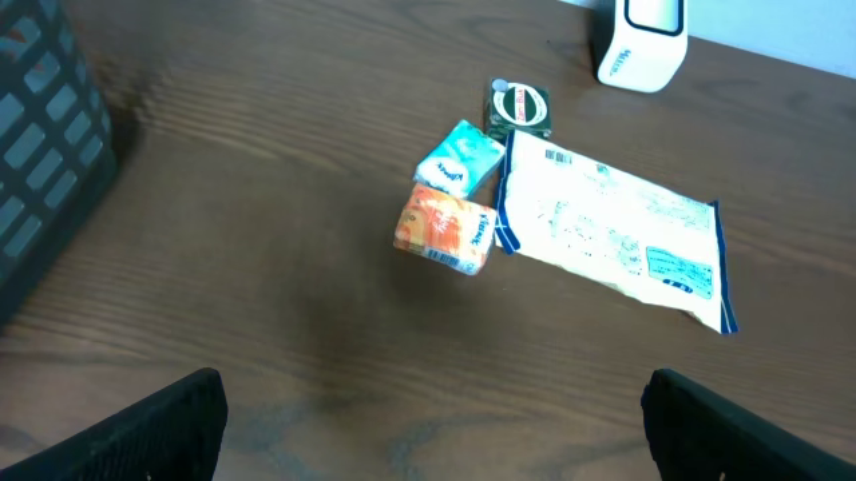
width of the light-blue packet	4.8 cm
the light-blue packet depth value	37.0 cm
